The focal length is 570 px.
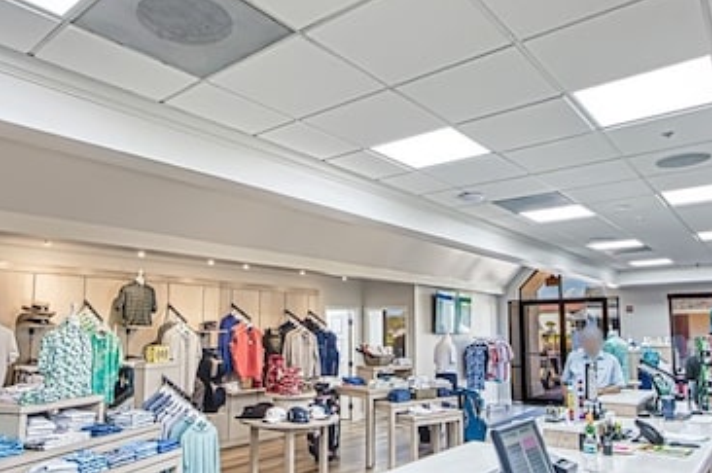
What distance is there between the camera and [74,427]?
377 cm

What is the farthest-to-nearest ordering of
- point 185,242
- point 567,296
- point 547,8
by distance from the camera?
point 567,296 > point 185,242 > point 547,8

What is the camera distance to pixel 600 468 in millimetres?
2906

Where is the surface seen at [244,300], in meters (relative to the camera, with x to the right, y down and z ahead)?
(-1.72, 0.98, 8.64)

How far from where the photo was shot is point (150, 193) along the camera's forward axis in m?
5.07

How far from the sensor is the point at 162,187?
5.05m

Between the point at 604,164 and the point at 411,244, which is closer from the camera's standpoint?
the point at 604,164

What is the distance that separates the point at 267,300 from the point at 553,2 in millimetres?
7202

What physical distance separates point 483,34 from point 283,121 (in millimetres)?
1515

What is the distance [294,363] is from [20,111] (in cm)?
637

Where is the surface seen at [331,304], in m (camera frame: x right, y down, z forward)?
(-0.45, 1.23, 10.23)

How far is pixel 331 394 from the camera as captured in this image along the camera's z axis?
7.54 meters

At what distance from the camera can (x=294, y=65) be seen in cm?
295

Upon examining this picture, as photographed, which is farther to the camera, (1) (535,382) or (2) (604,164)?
(1) (535,382)

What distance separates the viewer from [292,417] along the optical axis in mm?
5894

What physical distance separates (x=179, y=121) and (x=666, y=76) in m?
2.86

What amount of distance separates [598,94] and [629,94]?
180 millimetres

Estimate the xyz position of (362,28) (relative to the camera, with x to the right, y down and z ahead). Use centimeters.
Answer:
(3, -95, 260)

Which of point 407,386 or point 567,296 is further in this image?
point 567,296

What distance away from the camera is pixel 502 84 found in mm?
3216

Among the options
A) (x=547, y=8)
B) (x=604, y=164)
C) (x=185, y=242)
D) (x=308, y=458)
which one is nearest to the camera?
(x=547, y=8)

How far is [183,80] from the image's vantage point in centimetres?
311

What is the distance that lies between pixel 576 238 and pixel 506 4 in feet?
20.7
